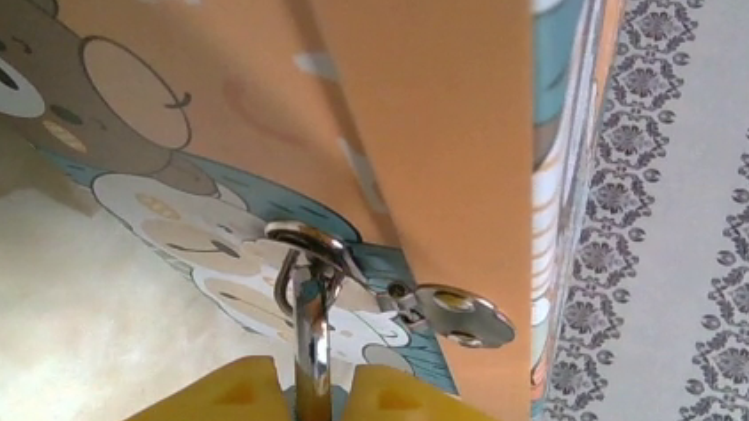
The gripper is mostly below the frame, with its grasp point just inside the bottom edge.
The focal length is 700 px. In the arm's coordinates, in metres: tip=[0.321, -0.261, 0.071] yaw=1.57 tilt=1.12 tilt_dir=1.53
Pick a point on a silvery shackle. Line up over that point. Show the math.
Silvery shackle: pixel (315, 329)
Spot straight below the gripper: (13, 284)
Error right in the picture ≈ -0.001 m
Error up in the picture ≈ 0.015 m (measured parallel to the ground, though from here the point appears below the landing spot)
Picture right, in the arm's axes = (cos(yaw), sin(yaw)) = (cos(1.57), sin(1.57)) = (0.001, 1.000)
Picture up, in the arm's axes = (-sin(yaw), cos(yaw)) = (-1.000, 0.001)
Move = error right · picture right + error up · picture up = -0.001 · (0.001, 1.000) + 0.015 · (-1.000, 0.001) = (-0.015, -0.001) m
New position = tip + move = (0.321, -0.261) + (-0.015, -0.001) = (0.306, -0.262) m
Distance to move = √((-0.015)² + (-0.001)²) = 0.015 m
Lined up before the move (within 0.02 m)? 0.015 < 0.02, so yes
